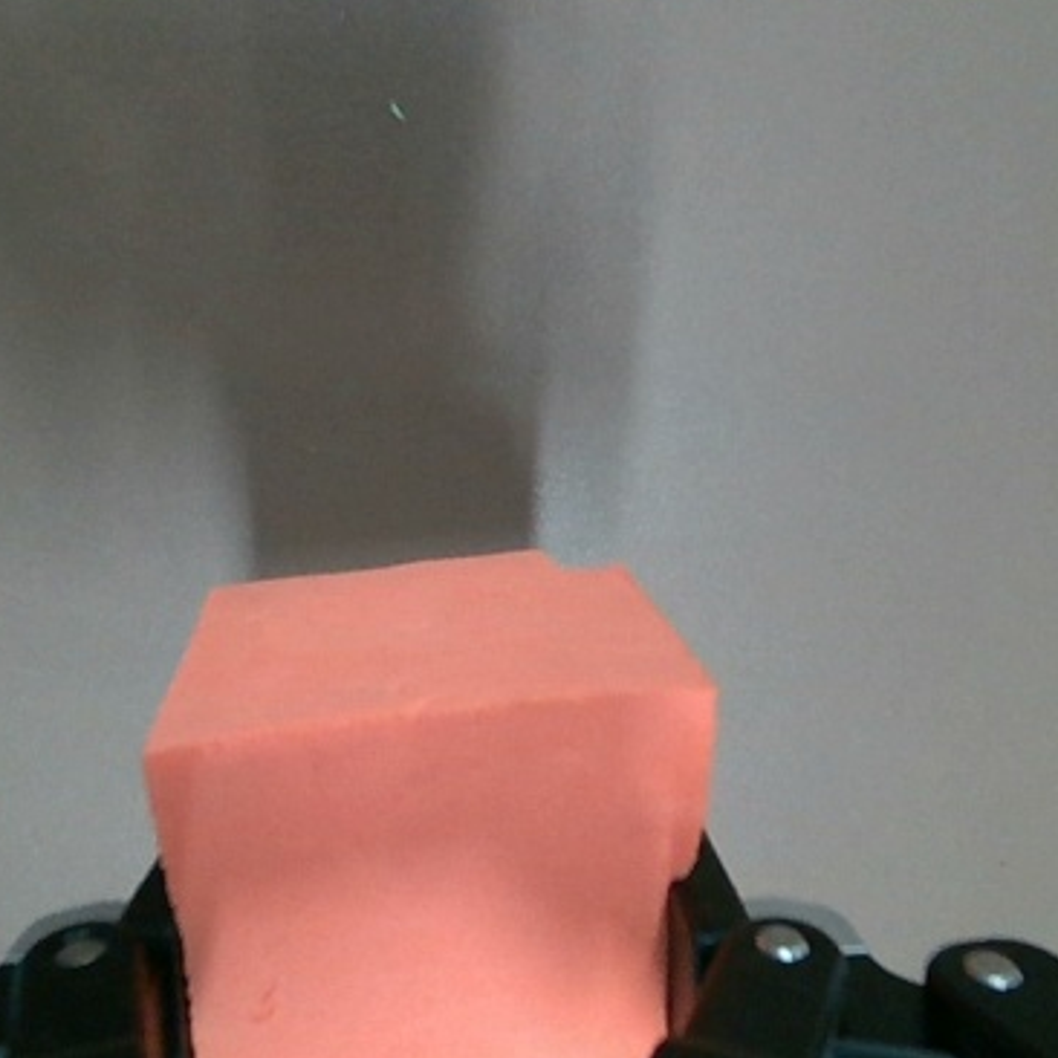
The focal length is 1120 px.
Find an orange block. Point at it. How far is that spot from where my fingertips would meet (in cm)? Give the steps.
Where the fingertips would meet: pixel (447, 831), depth ≈ 16.4 cm
Orange block: pixel (429, 773), depth ≈ 12.0 cm
Forward = object depth − fingertip depth = 12.0 − 16.4 = -4.4 cm
Right of the fingertips ≈ 0.1 cm
Down from the fingertips ≈ -2.2 cm
Straight-line distance = √(forward² + right² + down²) = √((-4.4)² + 0.1² + (-2.2)²) = 4.9 cm
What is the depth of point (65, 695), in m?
0.242
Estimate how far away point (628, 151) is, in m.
0.235
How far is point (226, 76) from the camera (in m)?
0.222
